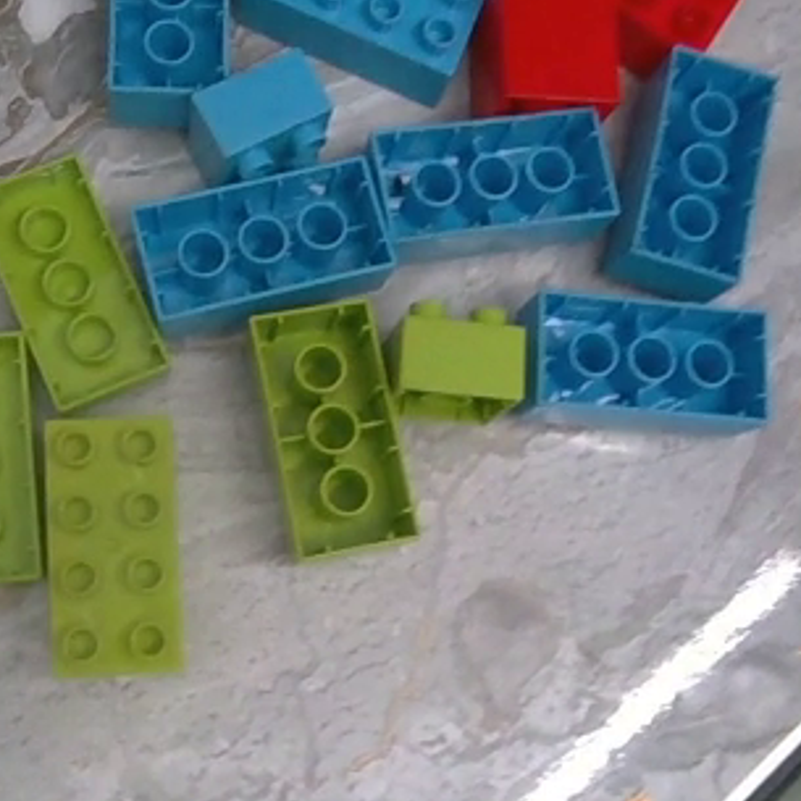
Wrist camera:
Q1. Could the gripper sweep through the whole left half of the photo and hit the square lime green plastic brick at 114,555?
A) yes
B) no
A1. A

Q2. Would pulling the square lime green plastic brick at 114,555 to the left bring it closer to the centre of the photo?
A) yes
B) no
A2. B

